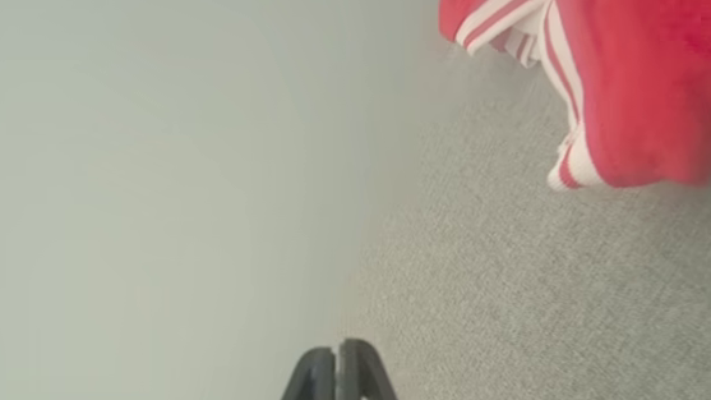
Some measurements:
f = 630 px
Q: Report the depth value at pixel <479, 203>. Use cm. Leave out the unit.
A: 29.9
Q: Of the two, pixel <183, 207> and pixel <430, 101>, which is closest to the camera?
A: pixel <430, 101>
Q: is pixel <581, 12> behind pixel <129, 208> depth-wise
A: no
